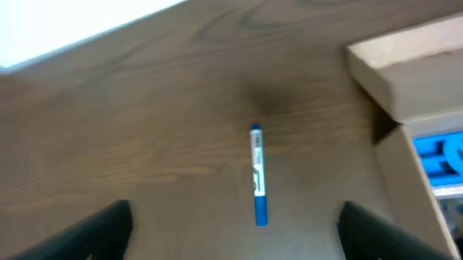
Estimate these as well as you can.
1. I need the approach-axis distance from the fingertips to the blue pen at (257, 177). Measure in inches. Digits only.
7.5
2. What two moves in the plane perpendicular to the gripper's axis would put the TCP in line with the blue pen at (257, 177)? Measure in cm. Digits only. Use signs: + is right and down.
(3.4, 12.7)
